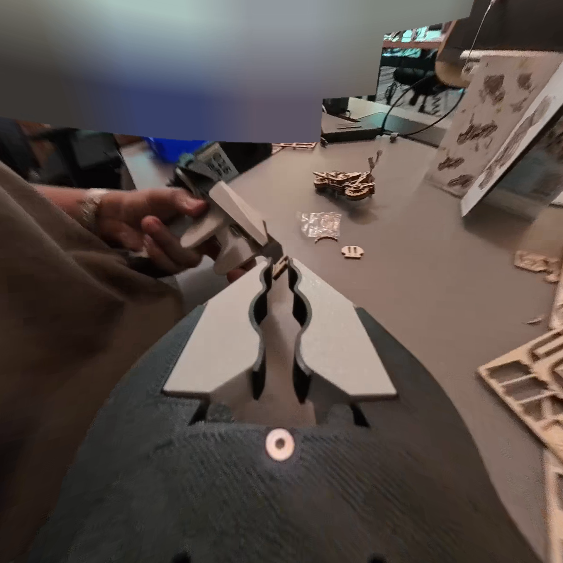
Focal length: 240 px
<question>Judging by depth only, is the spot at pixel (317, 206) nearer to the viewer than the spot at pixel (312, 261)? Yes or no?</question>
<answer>No.</answer>
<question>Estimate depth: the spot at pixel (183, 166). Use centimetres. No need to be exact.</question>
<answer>It's 19 cm away.</answer>
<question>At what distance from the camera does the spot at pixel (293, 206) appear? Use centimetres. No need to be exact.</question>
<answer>Its depth is about 40 cm.</answer>
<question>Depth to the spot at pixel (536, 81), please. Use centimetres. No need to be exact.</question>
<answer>Estimated at 28 cm.</answer>
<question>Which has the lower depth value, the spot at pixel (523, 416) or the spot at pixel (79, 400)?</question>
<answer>The spot at pixel (79, 400) is closer.</answer>
